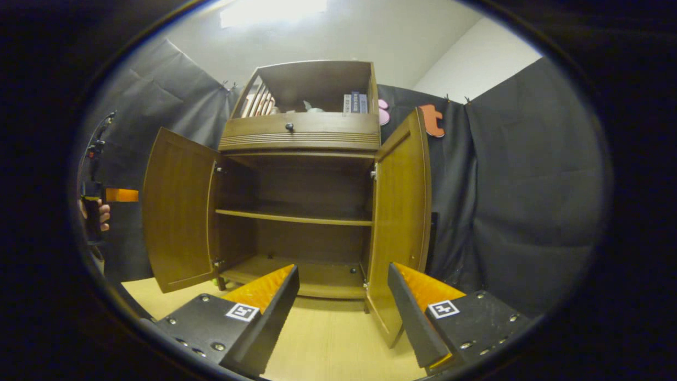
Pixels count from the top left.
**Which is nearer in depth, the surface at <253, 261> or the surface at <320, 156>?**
Looks like the surface at <320, 156>.

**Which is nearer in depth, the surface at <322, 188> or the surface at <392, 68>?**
Looks like the surface at <322, 188>.

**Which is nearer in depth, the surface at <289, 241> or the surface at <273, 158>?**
Looks like the surface at <273, 158>.

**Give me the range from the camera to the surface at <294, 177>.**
It's about 72.8 centimeters away.

